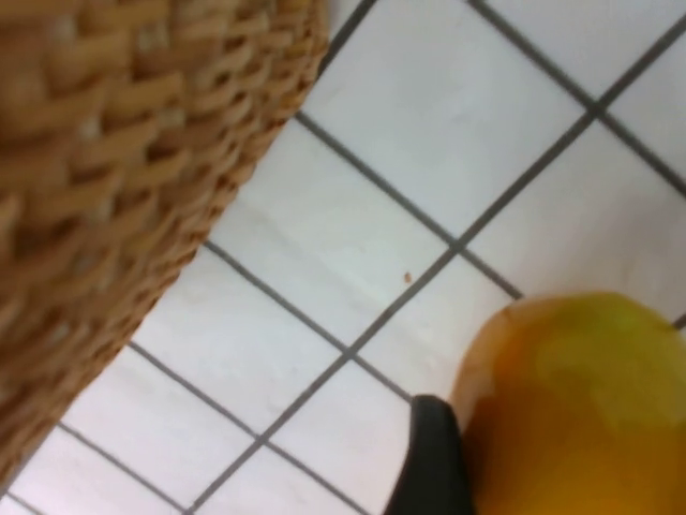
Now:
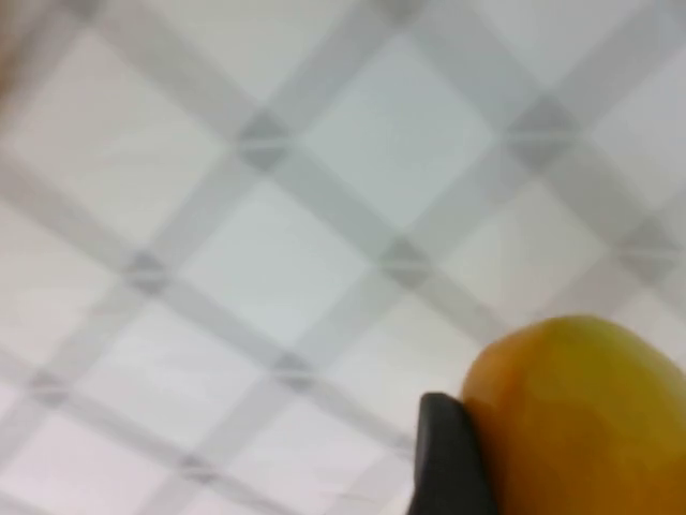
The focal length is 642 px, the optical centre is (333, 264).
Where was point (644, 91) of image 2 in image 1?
out of view
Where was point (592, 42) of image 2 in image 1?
out of view
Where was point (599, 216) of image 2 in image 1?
out of view
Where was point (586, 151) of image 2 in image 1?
out of view
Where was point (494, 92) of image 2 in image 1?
out of view
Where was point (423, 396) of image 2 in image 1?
on the gripper
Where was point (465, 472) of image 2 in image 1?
on the gripper
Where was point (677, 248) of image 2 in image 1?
out of view
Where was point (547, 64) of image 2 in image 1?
out of view
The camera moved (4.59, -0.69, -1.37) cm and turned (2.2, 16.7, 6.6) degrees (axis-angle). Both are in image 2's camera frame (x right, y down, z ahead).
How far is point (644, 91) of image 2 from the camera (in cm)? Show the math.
Same point in image 1: out of view, so can't triangulate
Estimated depth ≈ 14.3 cm
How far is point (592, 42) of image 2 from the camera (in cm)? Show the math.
Same point in image 1: out of view, so can't triangulate
Estimated depth ≈ 13.7 cm
